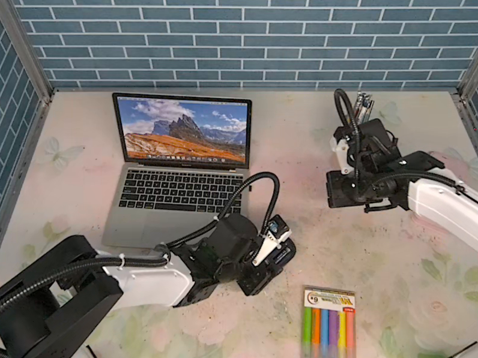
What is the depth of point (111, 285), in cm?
47.7
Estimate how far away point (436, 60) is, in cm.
120.4
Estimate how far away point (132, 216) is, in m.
0.99
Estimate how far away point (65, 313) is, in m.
0.45
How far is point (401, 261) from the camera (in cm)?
93.1
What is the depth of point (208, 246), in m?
0.71
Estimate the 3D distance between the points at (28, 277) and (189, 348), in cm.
43.5
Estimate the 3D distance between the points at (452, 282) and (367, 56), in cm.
59.1
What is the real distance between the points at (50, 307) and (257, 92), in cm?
86.4
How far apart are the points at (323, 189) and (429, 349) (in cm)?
37.6
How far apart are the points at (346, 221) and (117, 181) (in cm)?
53.4
